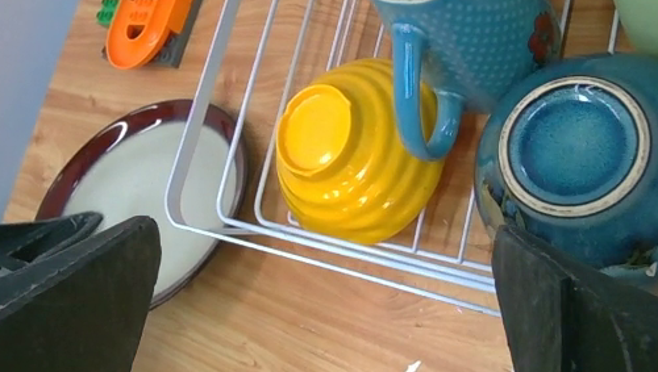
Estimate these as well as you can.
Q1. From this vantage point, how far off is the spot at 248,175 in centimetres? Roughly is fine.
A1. 44

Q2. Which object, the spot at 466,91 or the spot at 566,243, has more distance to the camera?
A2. spot at 466,91

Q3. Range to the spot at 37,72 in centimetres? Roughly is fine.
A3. 72

